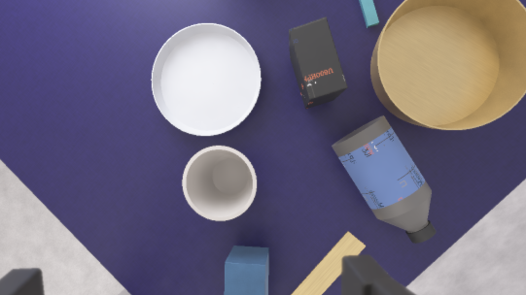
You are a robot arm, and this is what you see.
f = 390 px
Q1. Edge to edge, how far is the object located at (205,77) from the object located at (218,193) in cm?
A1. ~2.4 cm.

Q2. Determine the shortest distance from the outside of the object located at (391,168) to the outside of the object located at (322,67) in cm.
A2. ~4.7 cm.

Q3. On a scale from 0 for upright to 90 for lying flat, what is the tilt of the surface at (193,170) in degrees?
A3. ~9 deg.

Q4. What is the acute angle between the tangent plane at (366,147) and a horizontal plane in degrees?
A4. ~11 deg.

